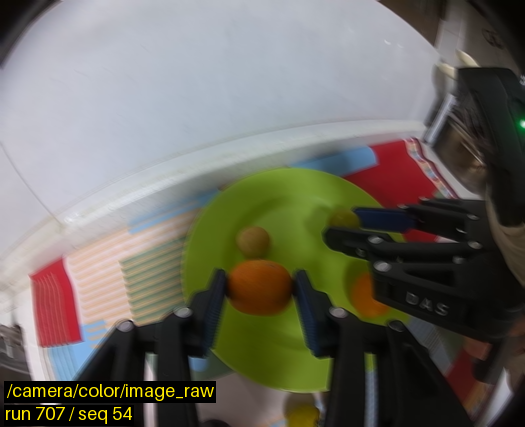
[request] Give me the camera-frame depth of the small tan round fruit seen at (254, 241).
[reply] 16.5 centimetres
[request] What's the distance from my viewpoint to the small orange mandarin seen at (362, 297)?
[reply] 13.5 centimetres
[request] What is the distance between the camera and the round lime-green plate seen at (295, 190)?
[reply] 21.3 centimetres
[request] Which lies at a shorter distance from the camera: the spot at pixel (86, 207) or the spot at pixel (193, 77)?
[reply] the spot at pixel (193, 77)
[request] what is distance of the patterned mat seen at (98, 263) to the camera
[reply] 15.8 centimetres
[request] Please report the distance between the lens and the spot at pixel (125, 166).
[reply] 14.8 centimetres
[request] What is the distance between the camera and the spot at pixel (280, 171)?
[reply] 21.7 centimetres
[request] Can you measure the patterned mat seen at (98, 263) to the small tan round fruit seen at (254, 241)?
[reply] 16.8 centimetres
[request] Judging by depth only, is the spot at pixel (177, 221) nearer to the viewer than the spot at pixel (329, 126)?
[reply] yes
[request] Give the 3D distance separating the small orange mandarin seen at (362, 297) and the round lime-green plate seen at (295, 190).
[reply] 12.8 centimetres
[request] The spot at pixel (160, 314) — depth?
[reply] 14.7 centimetres
